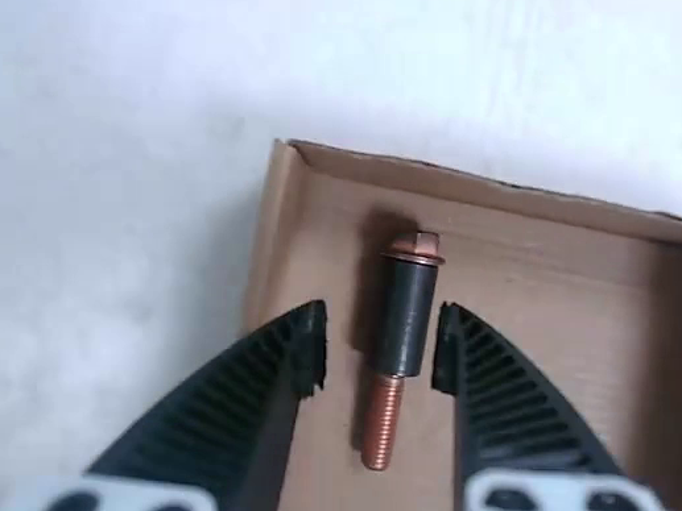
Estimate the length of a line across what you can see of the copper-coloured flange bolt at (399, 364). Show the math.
Real size ≈ 7.4 cm
Edge pixels: (387, 466), (416, 232)
Size in pixels = sqrt((416 - 387)^2 + (466 - 232)^2) = 236 px
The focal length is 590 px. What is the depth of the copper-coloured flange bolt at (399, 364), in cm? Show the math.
Distance = focal length * real size / size in pixels = 590 * 7.4 / 236 = 18.5 cm
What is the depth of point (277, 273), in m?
0.176
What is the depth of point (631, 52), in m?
0.196
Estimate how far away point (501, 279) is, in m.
0.193
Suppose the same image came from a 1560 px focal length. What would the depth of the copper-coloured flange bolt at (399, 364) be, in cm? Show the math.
Distance = focal length * real size / size in pixels = 1560 * 7.4 / 236 = 48.9 cm
